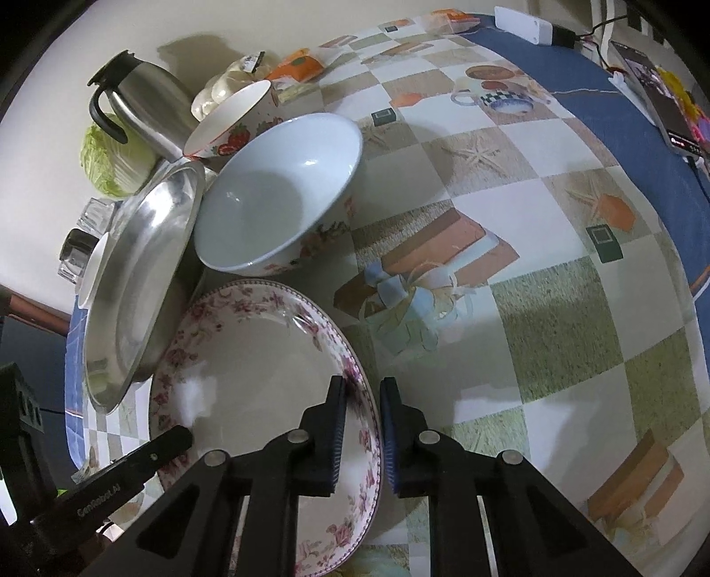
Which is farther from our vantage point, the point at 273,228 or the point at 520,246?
the point at 273,228

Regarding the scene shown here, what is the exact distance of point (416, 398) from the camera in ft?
0.42

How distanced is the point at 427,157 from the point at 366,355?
141 mm

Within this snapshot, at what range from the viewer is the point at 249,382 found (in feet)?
0.51

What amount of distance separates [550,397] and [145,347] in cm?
21.2

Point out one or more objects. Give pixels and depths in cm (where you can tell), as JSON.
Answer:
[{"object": "steel jug", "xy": [142, 106]}, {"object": "cabbage", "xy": [106, 164]}, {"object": "strawberry bowl", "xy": [234, 119]}, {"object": "checked tablecloth", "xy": [554, 310], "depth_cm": 11.3}]

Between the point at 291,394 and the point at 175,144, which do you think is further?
the point at 175,144

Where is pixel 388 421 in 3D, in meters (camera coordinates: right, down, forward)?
(0.010, 0.039, 0.093)

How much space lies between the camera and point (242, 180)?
0.17 metres

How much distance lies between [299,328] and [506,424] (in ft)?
0.39

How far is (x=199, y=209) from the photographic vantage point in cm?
14.1

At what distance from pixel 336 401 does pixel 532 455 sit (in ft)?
0.32

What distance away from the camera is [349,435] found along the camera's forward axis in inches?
4.85

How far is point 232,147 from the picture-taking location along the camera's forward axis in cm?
19.0

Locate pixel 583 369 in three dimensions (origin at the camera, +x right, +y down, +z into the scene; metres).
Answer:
(0.112, 0.028, 0.100)

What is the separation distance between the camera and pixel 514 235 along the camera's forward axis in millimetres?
131

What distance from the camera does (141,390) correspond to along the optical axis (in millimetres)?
208

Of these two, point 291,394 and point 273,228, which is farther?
point 273,228
